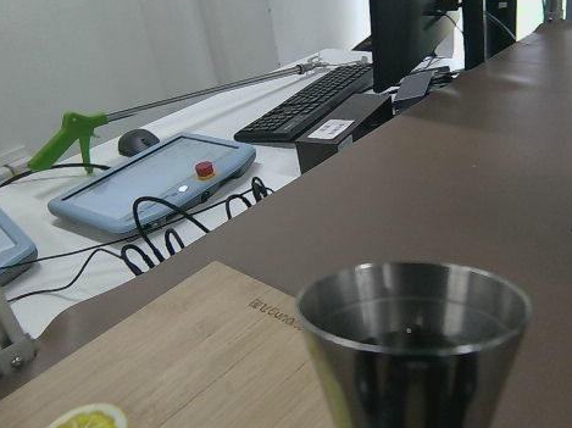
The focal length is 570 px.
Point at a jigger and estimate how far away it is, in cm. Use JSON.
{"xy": [414, 373], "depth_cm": 9.8}
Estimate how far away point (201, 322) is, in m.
0.454
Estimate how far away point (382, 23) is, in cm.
76.8
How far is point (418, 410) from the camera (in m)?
0.100
